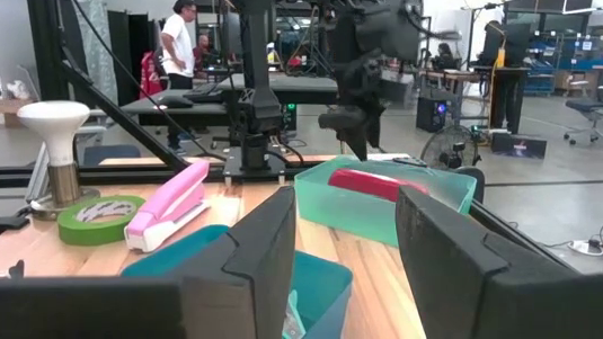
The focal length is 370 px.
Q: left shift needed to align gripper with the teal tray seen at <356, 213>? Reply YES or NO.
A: NO
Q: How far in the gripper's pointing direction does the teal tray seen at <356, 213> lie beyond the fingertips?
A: Around 36.6cm
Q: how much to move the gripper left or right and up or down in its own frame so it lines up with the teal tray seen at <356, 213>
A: 5.0cm to the right, then 23.5cm down
